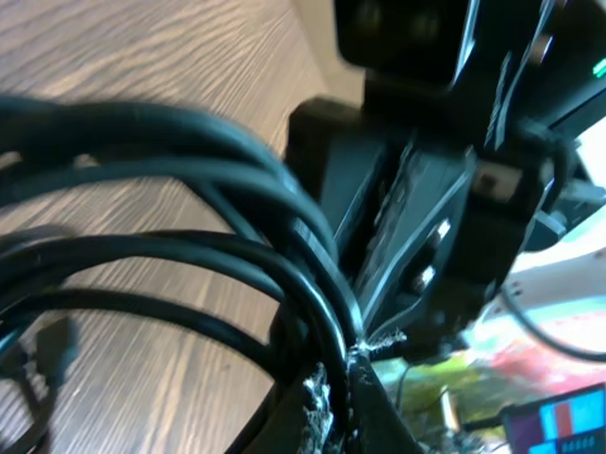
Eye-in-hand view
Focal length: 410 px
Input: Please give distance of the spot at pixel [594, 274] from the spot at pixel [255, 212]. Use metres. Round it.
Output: 0.42 m.
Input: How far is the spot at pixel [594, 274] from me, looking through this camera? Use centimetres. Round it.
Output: 37 cm.
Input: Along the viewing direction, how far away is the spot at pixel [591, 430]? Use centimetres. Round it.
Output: 156 cm.
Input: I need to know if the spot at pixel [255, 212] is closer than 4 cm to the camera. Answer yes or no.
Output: No.
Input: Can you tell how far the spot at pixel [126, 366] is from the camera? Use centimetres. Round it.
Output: 24 cm.
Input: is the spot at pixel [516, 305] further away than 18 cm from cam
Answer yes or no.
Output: Yes.
